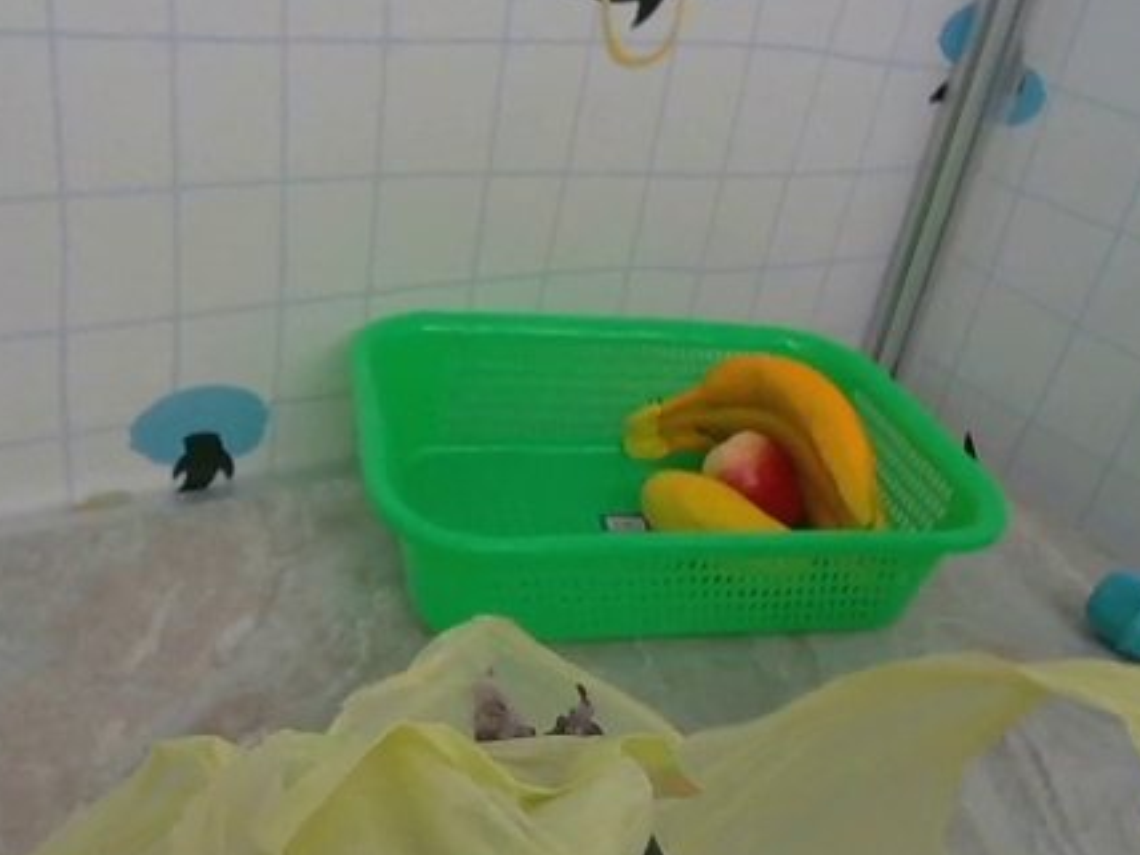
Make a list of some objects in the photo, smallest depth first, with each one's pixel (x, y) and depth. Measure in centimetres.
1. banana: [672, 499], 66.9 cm
2. banana: [787, 400], 69.0 cm
3. red apple: [755, 464], 69.6 cm
4. green plastic basket: [488, 443], 75.3 cm

